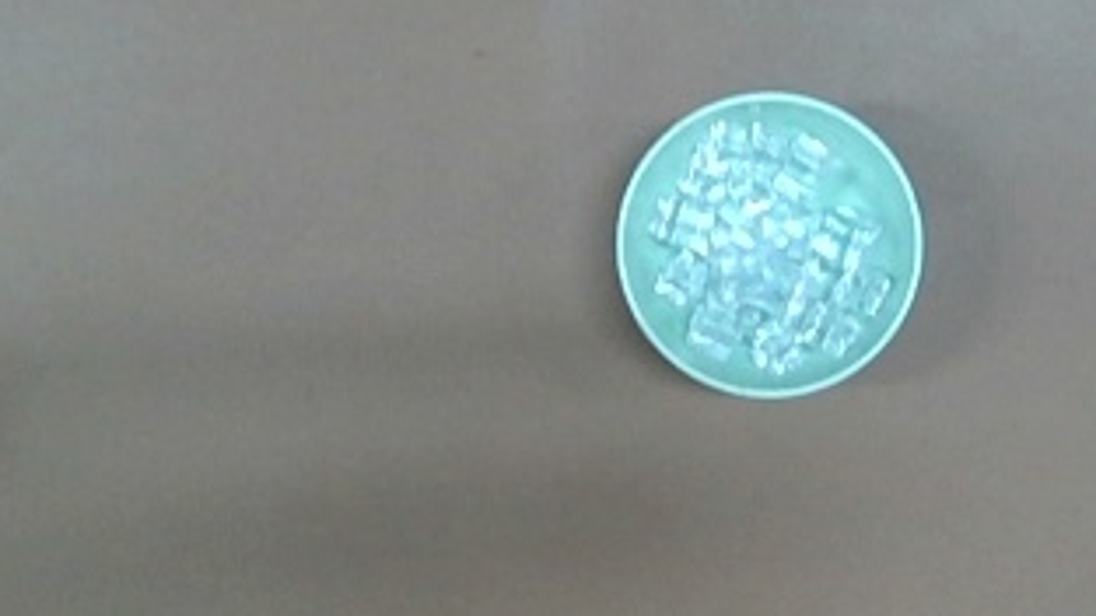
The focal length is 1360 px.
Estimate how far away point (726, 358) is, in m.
0.627
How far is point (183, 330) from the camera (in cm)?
66.9
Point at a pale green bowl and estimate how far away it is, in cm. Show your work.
Location: (789, 330)
Edges: (662, 139), (878, 354)
Span in the image = sqrt((878 - 662)^2 + (354 - 139)^2) = 305 px
Real span: about 13.7 cm
Depth = focal length * real span / span in the image = 1360 * 13.7 / 305 = 61.1 cm
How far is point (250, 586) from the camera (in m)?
0.681
